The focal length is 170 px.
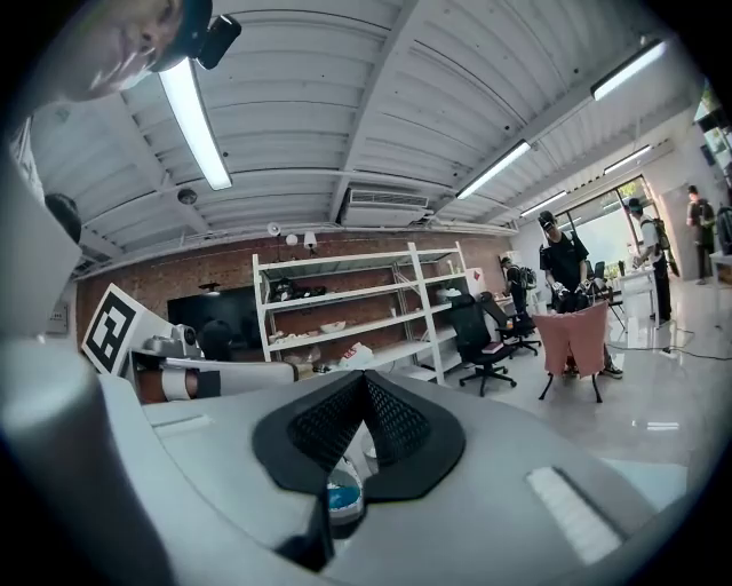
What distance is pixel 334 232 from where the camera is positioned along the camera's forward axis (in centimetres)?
271.3

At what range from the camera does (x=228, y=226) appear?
2.26 m

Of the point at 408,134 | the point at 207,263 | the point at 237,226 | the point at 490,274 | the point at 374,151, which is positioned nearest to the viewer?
the point at 408,134

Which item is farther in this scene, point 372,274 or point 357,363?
point 372,274

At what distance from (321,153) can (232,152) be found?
91.5 cm

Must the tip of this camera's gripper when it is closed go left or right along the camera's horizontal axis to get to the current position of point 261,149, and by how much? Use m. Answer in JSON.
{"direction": "left", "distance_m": 1.017}

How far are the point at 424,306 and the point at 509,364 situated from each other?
1.54 metres

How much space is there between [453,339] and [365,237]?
2450mm

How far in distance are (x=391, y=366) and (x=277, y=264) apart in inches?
83.34

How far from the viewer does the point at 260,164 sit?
1.43 m

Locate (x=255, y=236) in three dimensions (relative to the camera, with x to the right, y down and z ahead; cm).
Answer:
(-160.3, -76.0, 220.5)

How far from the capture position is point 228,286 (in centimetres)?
202.6

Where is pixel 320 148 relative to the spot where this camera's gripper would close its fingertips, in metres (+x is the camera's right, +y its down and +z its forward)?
(-0.460, -1.503, 1.358)

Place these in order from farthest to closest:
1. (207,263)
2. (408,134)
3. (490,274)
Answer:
(490,274), (207,263), (408,134)

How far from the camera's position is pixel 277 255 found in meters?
2.33

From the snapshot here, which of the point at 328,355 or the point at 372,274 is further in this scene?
the point at 372,274

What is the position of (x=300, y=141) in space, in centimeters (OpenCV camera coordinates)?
(-64.0, -143.3, 131.8)

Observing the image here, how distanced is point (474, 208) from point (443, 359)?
10.880 feet

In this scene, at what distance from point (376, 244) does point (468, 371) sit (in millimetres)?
2484

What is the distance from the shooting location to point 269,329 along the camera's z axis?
6.700 feet

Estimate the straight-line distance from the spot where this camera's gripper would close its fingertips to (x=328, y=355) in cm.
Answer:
238.5

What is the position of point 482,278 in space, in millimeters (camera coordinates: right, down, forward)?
(2119, -183, 2813)

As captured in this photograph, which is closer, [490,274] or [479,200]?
[479,200]

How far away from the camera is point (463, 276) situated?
2.59 meters

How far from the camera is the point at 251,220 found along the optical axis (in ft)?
7.65

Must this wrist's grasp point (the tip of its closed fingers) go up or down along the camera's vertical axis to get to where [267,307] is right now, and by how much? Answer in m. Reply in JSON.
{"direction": "down", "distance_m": 0.133}

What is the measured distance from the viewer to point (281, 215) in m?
2.45
